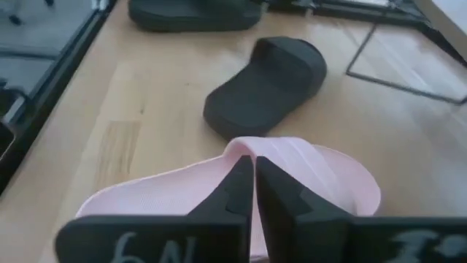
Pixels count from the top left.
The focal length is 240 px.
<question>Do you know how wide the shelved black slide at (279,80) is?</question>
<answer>The shelved black slide at (279,80): about 8.2 cm.</answer>
